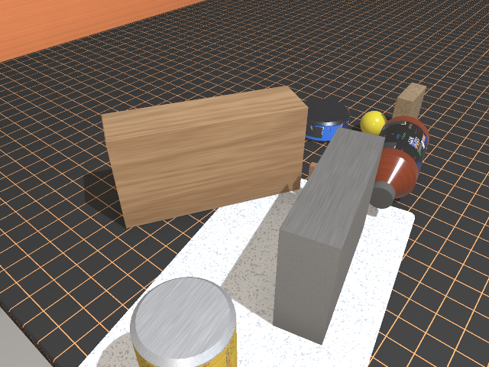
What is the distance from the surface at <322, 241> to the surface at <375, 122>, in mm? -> 376
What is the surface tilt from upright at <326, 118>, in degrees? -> 89
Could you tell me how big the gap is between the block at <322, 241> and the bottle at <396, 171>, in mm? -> 21
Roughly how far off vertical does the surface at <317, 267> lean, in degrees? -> 0
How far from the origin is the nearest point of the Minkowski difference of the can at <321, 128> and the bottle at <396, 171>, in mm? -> 55
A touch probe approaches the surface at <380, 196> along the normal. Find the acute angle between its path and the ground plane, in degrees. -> 0
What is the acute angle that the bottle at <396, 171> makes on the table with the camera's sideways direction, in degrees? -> 63
